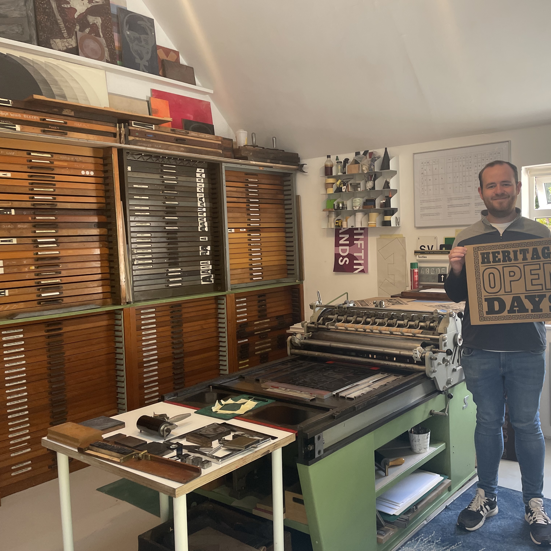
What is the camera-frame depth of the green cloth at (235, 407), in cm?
214.6
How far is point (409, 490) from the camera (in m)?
2.60
